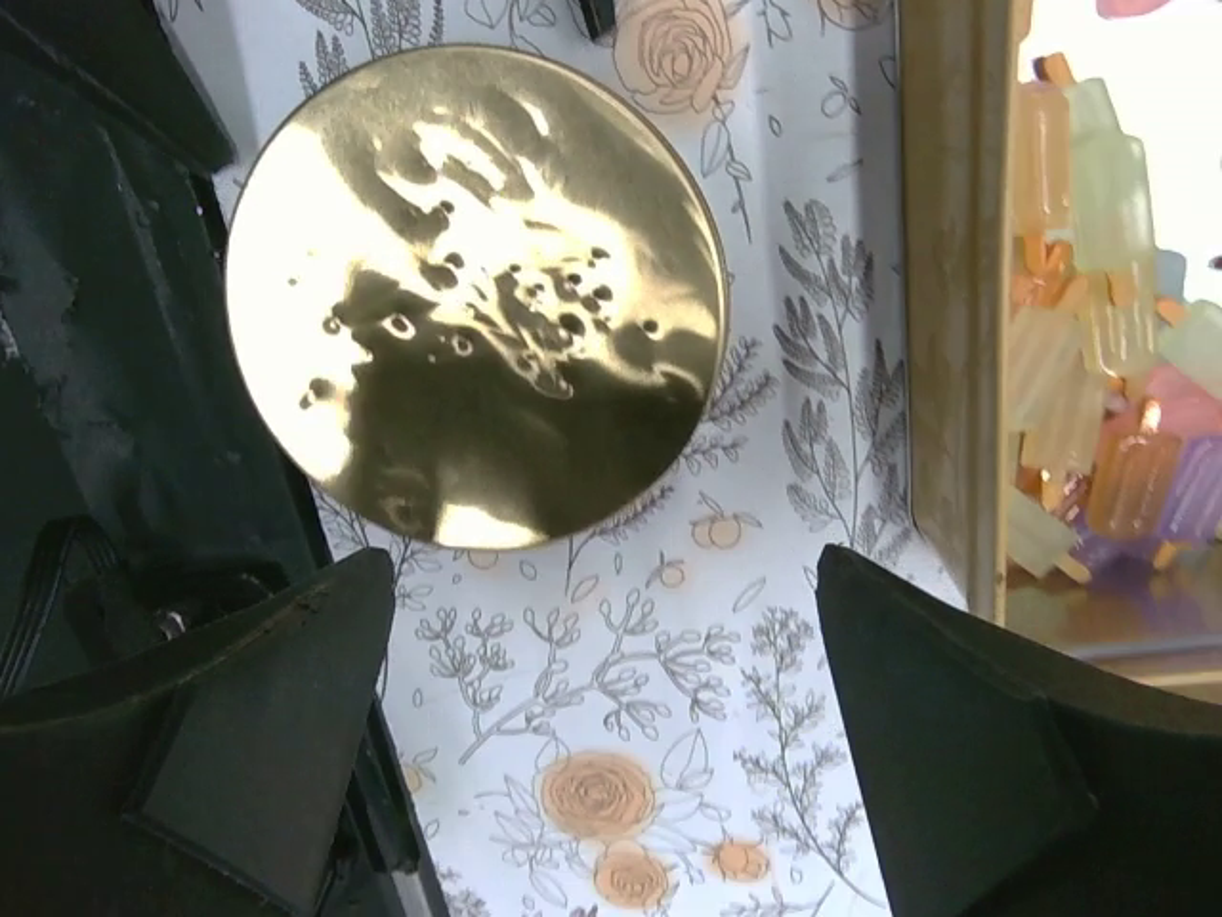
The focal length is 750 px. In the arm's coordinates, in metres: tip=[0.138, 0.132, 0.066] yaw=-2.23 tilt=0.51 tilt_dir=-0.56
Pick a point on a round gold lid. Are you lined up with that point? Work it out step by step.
Round gold lid: at (478, 272)
Where the gripper would land: (619, 460)
Gap right in the image: about -0.020 m
Gap up in the image: about 0.057 m
Image right, in the arm's axes = (cos(yaw), sin(yaw)) = (cos(-2.23), sin(-2.23)) = (-0.612, -0.790)
Image up, in the arm's axes = (-sin(yaw), cos(yaw)) = (0.790, -0.612)
Move = gap right * image right + gap up * image up = -0.020 * (-0.612, -0.790) + 0.057 * (0.790, -0.612) = (0.057, -0.019) m
New position = tip + move = (0.138, 0.132) + (0.057, -0.019) = (0.195, 0.113) m
Distance to move = sqrt(0.057^2 + (-0.019)^2) = 0.060 m
Lined up (within 0.02 m)? 0.060 >= 0.02, so no
